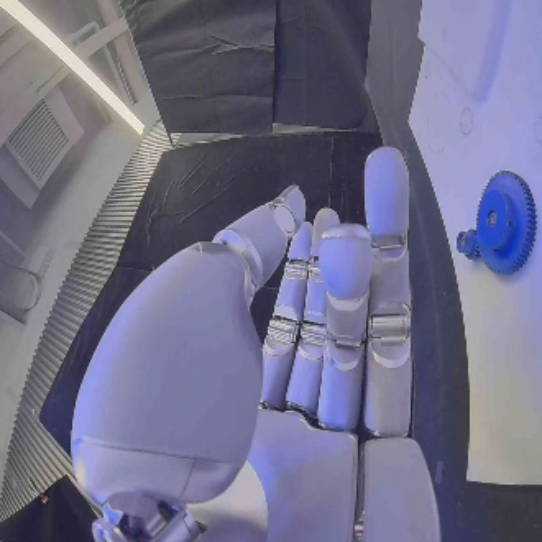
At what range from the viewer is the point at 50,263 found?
3.896 ft

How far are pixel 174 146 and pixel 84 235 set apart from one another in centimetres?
87.1

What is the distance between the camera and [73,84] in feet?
4.119

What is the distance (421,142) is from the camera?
0.289 m

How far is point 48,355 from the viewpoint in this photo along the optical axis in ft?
2.991

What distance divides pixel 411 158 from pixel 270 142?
95.3 centimetres

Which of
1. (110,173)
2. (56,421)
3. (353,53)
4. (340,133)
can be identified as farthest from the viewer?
(110,173)

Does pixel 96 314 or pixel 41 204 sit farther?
pixel 41 204

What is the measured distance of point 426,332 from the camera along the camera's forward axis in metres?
0.268

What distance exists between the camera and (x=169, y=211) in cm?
106.2

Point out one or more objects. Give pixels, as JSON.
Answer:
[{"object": "blue gear", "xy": [506, 220]}]

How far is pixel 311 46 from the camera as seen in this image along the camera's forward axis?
2.925 feet

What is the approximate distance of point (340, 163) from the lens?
1029 millimetres

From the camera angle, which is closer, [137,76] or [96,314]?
[96,314]

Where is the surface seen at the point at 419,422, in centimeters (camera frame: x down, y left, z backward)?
(15.6, -20.2, -23.8)

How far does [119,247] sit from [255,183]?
2.878 feet

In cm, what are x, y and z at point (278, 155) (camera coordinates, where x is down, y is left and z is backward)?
(-48.1, -4.6, -110.8)

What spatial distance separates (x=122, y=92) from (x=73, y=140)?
2.533 ft
